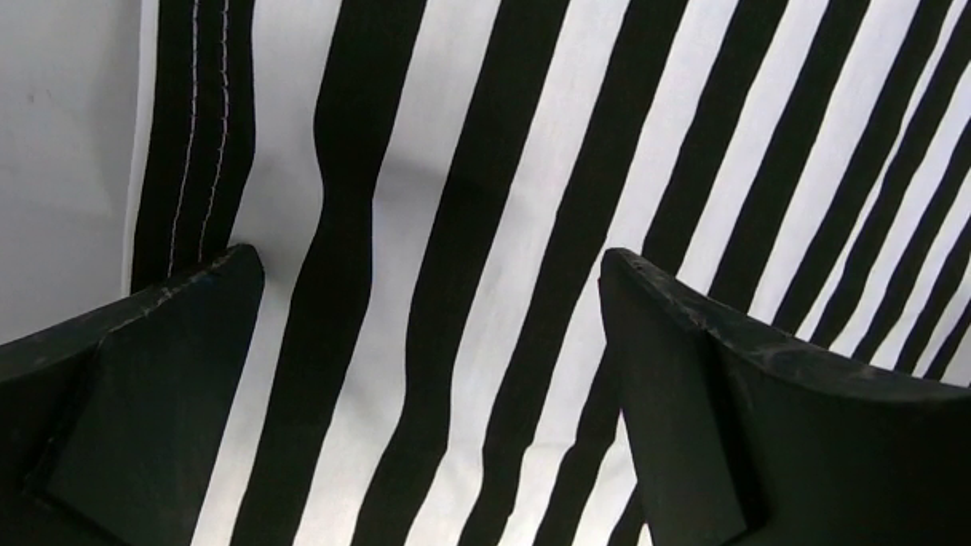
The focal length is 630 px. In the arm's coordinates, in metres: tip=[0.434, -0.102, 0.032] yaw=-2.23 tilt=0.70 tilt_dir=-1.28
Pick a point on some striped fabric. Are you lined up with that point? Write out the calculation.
Striped fabric: at (468, 45)
Spot straight below the gripper: (396, 233)
Error right in the image ≈ 0.020 m
Error up in the image ≈ 0.049 m
Image right, in the arm's axes = (cos(yaw), sin(yaw)) = (cos(-2.23), sin(-2.23)) = (-0.612, -0.790)
Image up, in the arm's axes = (-sin(yaw), cos(yaw)) = (0.790, -0.612)
Move = error right × image right + error up × image up = 0.020 × (-0.612, -0.790) + 0.049 × (0.790, -0.612) = (0.026, -0.046) m
Goal = tip + move = (0.434, -0.102) + (0.026, -0.046) = (0.460, -0.148) m
Length of the move = √(0.026² + (-0.046)²) = 0.053 m
Lined up (within 0.02 m)? 0.053 ≥ 0.02, so no
